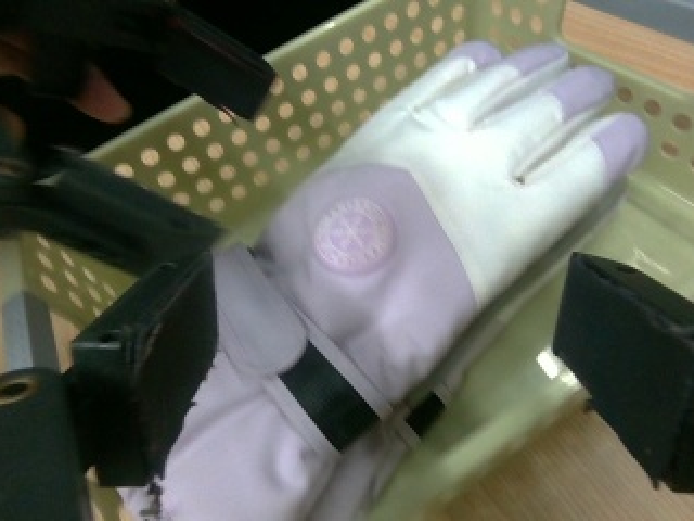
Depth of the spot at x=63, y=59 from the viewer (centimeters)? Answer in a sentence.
In this image, the depth of the spot at x=63, y=59 is roughly 14.9 centimeters.
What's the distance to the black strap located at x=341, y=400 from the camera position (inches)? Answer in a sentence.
The black strap located at x=341, y=400 lies at roughly 5.7 inches from the camera.
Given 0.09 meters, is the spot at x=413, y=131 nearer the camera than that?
Nope
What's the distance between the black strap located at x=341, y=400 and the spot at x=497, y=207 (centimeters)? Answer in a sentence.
The actual distance between the black strap located at x=341, y=400 and the spot at x=497, y=207 is close to 8.3 centimeters.
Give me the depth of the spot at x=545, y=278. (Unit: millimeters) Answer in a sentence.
The spot at x=545, y=278 sits 216 millimeters from the camera.
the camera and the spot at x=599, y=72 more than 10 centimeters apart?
Yep
